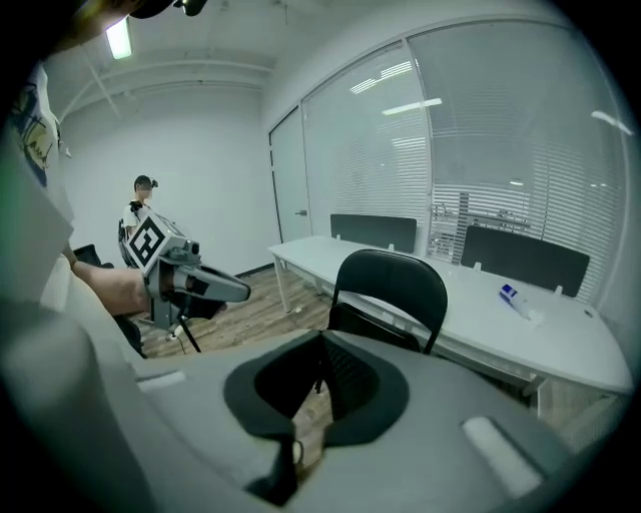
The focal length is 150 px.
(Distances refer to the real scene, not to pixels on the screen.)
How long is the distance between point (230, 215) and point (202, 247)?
637mm

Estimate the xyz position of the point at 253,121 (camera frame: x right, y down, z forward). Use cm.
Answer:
(-113.7, -222.8, 188.8)

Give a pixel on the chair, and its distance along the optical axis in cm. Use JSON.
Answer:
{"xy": [393, 296], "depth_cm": 48.8}

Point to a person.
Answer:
(141, 205)

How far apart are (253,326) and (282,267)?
142.6cm

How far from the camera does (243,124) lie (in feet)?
5.946

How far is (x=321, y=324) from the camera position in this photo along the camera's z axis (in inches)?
55.67

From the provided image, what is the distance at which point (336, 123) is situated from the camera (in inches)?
43.18

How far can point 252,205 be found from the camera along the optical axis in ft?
7.279

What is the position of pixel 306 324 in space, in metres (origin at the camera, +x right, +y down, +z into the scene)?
(-0.154, 0.683, 1.427)

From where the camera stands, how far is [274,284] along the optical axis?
220.8cm

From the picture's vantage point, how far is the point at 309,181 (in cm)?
157.6

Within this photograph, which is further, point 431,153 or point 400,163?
point 400,163

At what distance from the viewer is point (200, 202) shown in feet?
5.708

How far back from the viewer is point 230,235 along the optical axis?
211.5 centimetres

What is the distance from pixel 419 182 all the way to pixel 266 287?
215.3 centimetres

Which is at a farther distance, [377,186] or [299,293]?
[299,293]

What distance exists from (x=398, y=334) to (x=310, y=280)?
1.809 meters

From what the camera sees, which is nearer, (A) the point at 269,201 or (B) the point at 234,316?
(B) the point at 234,316
